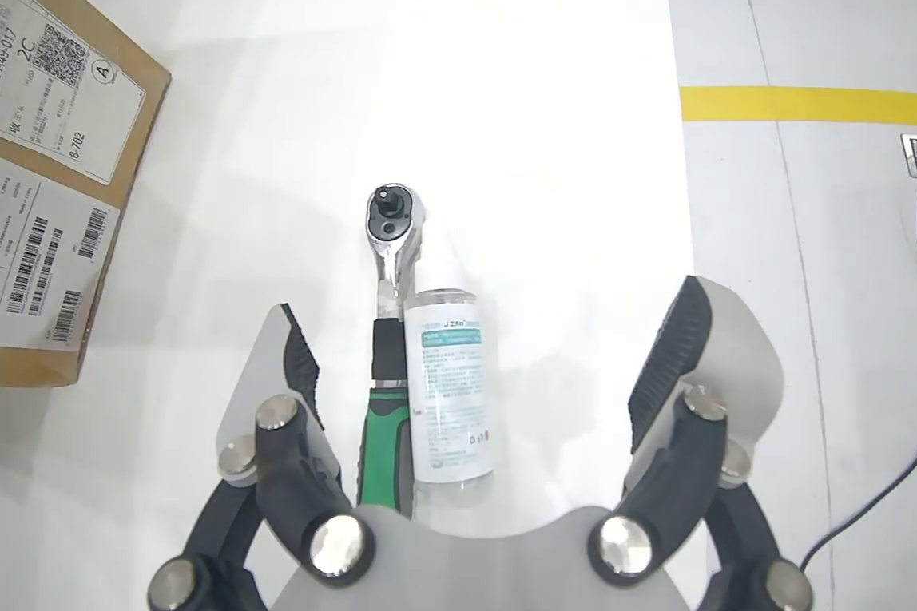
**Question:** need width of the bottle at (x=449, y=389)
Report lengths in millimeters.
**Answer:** ~36 mm

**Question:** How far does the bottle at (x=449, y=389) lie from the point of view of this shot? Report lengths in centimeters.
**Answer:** ~18.6 cm

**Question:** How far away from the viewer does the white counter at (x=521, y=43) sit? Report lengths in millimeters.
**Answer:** ~268 mm

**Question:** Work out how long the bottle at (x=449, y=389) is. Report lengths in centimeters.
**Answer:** ~15.9 cm

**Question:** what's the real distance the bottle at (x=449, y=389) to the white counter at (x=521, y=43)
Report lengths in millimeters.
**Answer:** ~232 mm

